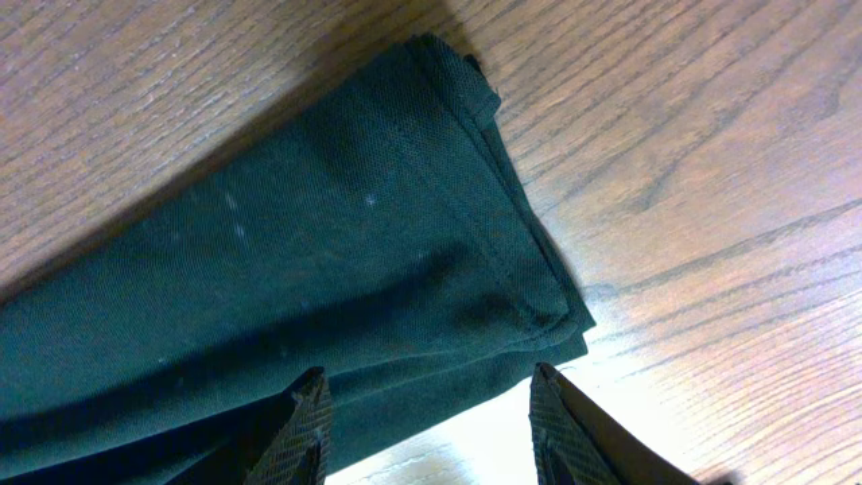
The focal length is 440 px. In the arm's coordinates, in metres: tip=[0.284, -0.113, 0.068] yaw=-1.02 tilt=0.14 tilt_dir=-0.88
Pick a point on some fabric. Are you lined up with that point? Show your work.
Fabric: at (352, 256)
Where the gripper would land: (399, 251)
Error right in the picture: about -0.018 m
Error up in the picture: about -0.002 m
Picture right, in the arm's axes = (cos(yaw), sin(yaw)) = (cos(-1.02), sin(-1.02)) = (0.523, -0.852)
Picture up, in the arm's axes = (-sin(yaw), cos(yaw)) = (0.852, 0.523)
Move = error right * picture right + error up * picture up = -0.018 * (0.523, -0.852) + (-0.002) * (0.852, 0.523) = (-0.011, 0.014) m
Goal = tip + move = (0.284, -0.113) + (-0.011, 0.014) = (0.273, -0.099) m
Length of the move = sqrt((-0.011)^2 + 0.014^2) = 0.018 m
Lined up (within 0.02 m)? 0.018 < 0.02, so yes
